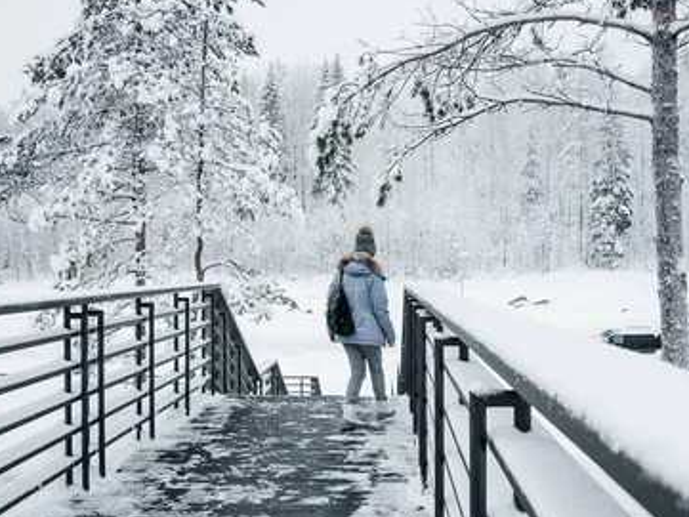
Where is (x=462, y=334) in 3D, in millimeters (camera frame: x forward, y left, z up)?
(2248, -436, -283)

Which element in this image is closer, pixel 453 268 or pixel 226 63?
pixel 226 63

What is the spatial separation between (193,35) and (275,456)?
11.3 meters

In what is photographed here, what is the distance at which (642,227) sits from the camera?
52.8 metres

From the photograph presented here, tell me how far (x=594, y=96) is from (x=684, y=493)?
902cm

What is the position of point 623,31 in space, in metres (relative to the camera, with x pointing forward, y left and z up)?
(7.82, -3.49, 2.83)

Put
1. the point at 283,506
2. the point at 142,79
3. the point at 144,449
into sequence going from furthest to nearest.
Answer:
the point at 142,79 > the point at 144,449 > the point at 283,506

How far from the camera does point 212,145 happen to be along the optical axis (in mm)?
13501

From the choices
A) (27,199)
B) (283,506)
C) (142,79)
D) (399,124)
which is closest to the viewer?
(283,506)

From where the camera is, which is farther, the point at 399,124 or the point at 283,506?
the point at 399,124

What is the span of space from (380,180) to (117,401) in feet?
14.7

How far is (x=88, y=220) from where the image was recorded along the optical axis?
13510 mm

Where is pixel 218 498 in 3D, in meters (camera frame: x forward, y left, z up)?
(4.10, 0.85, -1.62)

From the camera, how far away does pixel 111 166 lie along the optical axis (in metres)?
12.4

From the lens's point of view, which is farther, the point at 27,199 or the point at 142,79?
the point at 27,199

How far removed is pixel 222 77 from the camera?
1397 cm

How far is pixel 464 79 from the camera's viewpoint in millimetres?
7793

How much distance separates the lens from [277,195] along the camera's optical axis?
44.5ft

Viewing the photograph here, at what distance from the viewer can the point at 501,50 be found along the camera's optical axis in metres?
7.79

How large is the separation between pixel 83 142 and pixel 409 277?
3754 cm

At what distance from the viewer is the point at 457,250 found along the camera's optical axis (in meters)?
48.7

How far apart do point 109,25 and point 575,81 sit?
31.8 feet

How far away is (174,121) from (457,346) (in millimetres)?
10893
